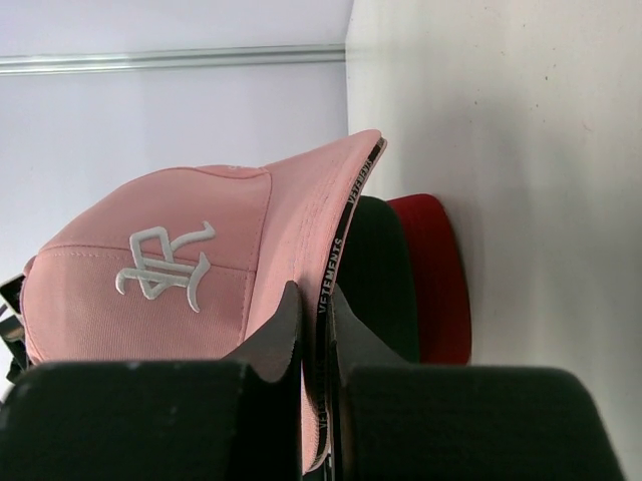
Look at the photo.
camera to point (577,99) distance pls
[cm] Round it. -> 12 cm
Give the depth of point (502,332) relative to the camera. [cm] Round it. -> 18 cm
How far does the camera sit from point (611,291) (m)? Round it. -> 0.11 m
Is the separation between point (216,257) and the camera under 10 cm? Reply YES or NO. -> NO
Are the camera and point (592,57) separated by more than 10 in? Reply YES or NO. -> NO
